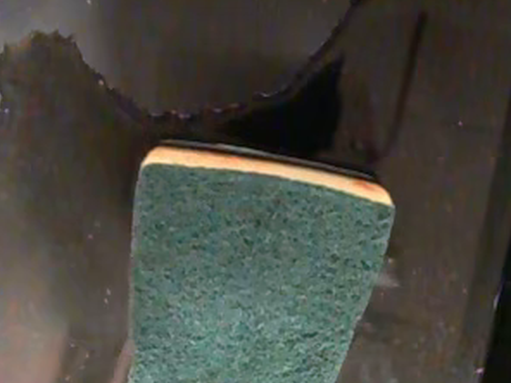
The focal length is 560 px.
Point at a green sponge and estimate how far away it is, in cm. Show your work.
Position in the image: (263, 230)
Opposite edges: (132, 327), (342, 360)
Span in pixels = √((342 - 132)² + (360 - 327)²) = 213 px
Actual span ≈ 4.9 cm
Depth = focal length · actual span / span in pixels = 560 · 4.9 / 213 = 12.9 cm
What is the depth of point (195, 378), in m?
0.130
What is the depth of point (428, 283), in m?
0.159
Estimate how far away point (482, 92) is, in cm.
14.5
